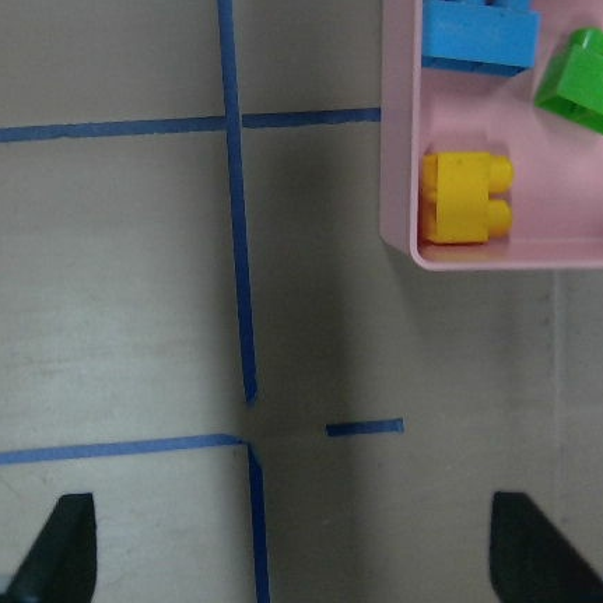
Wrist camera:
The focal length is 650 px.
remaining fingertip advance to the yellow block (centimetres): 29.9
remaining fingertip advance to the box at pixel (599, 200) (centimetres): 34.3
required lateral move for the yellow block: right
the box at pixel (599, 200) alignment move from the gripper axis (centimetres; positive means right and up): (+25.2, +7.2)
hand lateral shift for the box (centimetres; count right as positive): +25.2
